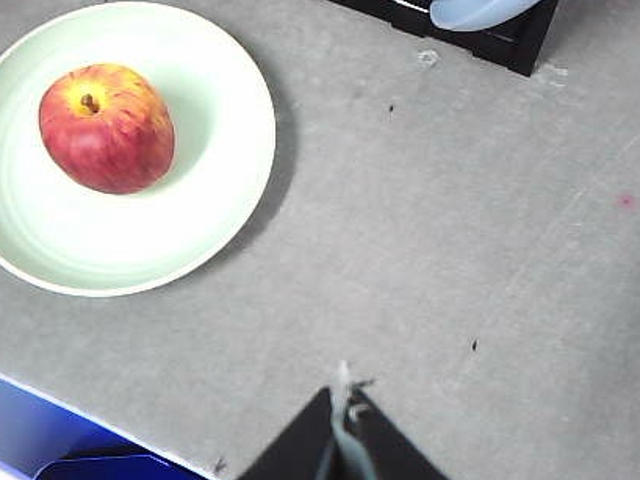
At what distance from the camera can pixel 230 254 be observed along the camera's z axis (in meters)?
0.44

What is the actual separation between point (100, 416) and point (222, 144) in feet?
0.60

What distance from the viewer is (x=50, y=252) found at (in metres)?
0.43

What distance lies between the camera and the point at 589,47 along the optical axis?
1.542ft

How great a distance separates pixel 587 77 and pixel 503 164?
0.09m

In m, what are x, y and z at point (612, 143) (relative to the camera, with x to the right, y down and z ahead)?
(0.186, -0.062, 0.446)

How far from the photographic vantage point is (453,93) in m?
0.47

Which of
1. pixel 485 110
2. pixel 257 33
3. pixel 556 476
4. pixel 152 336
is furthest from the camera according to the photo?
pixel 257 33

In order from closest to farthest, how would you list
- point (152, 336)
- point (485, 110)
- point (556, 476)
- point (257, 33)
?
point (556, 476) → point (152, 336) → point (485, 110) → point (257, 33)

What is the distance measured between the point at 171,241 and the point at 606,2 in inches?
13.01

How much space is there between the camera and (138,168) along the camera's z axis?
0.41m

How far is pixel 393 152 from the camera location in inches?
17.89

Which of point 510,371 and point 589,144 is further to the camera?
point 589,144

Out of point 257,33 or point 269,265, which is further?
point 257,33

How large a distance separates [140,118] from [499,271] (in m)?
0.23

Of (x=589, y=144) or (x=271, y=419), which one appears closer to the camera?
(x=271, y=419)

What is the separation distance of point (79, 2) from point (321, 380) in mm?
315

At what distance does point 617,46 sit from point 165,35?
0.30 meters

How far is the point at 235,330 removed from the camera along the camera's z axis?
1.383ft

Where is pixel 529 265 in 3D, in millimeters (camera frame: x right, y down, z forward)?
(127, 15, 423)

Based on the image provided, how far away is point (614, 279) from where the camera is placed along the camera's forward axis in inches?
16.40

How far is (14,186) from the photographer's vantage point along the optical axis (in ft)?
1.48

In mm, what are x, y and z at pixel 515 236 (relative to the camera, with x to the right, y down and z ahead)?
(120, -2, 430)
